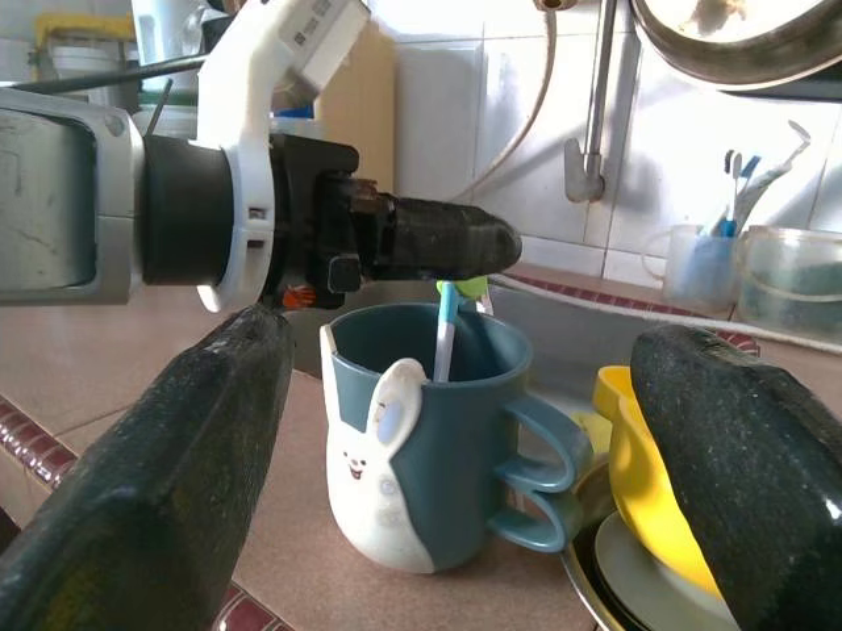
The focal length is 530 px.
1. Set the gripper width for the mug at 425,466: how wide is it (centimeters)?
About 9.4 cm across.
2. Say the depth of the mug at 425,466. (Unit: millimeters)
Looks like 182 mm.
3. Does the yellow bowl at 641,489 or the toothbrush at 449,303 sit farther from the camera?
Looks like the toothbrush.
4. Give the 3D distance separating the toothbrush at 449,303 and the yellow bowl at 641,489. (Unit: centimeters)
That's roughly 10.3 cm.
